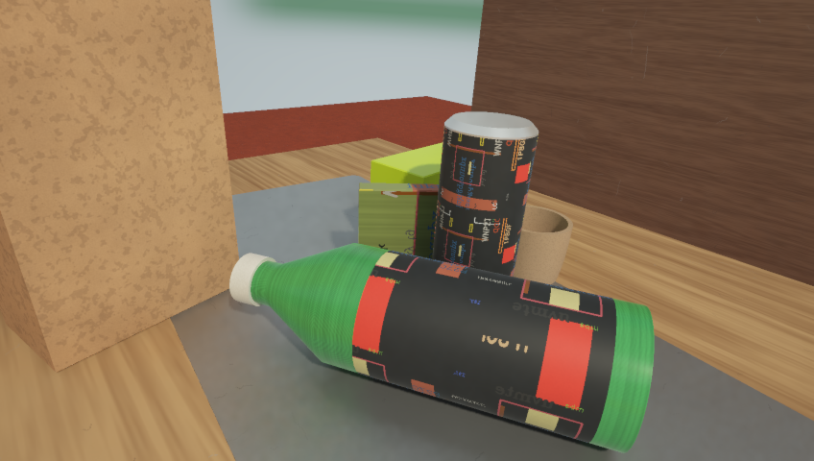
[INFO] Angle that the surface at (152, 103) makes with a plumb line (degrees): 0
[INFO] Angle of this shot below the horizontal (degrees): 25
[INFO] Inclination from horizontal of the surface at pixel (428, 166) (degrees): 0
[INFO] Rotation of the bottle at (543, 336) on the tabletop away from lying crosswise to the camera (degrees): 19
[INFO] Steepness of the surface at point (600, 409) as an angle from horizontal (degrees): 82
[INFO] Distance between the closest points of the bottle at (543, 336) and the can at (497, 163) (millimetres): 4
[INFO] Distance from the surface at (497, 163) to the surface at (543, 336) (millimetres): 93
